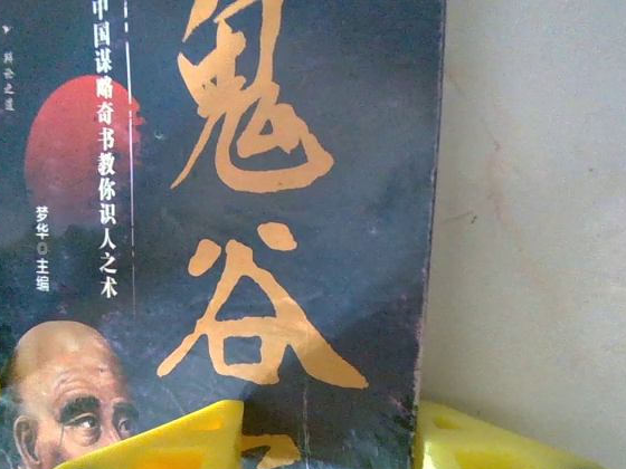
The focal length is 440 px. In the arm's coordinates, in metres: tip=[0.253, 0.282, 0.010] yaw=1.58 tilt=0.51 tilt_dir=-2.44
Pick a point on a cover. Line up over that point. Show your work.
Cover: pixel (257, 201)
Where the gripper would land: (328, 424)
Offset right in the image ≈ -0.013 m
Offset up in the image ≈ 0.047 m
Image right, in the arm's axes = (cos(yaw), sin(yaw)) = (cos(1.58), sin(1.58)) = (-0.009, 1.000)
Image up, in the arm's axes = (-sin(yaw), cos(yaw)) = (-1.000, -0.009)
Move = offset right · image right + offset up · image up = -0.013 · (-0.009, 1.000) + 0.047 · (-1.000, -0.009) = (-0.047, -0.013) m
New position = tip + move = (0.253, 0.282) + (-0.047, -0.013) = (0.206, 0.269) m
Length of the move = √((-0.047)² + (-0.013)²) = 0.049 m
Already lined up (within 0.02 m)? 0.049 ≥ 0.02, so no
